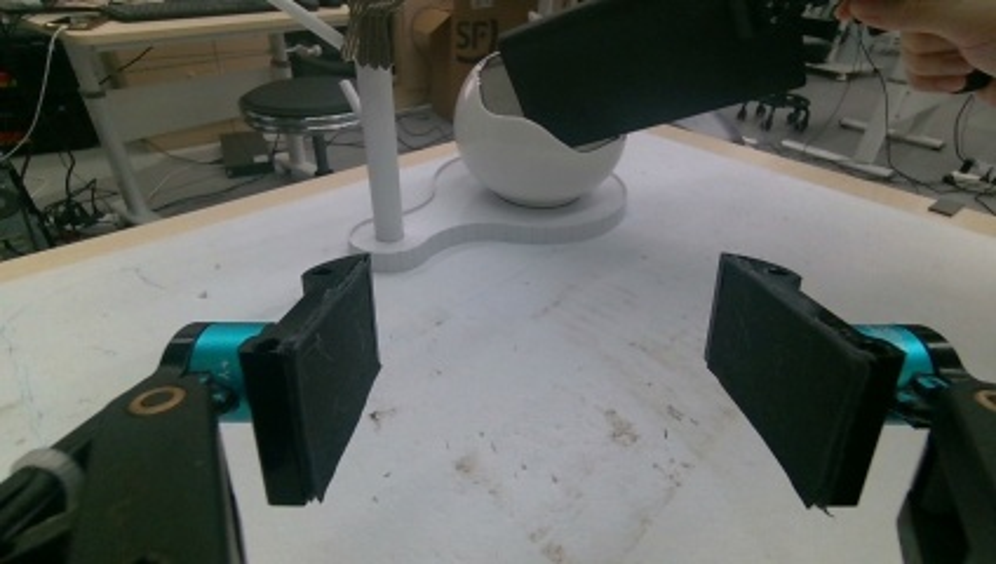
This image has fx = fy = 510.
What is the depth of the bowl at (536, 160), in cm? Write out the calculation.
True span ≈ 11.8 cm
Edge pixels: (459, 100), (593, 187)
Span in the image = √((593 − 459)² + (187 − 100)²) = 160 px
Distance from the camera = focal length × true span ÷ span in the image = 510 × 11.8 ÷ 160 = 37.6 cm
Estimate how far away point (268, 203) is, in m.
0.440
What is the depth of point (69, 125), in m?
1.835
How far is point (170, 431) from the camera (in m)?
0.060
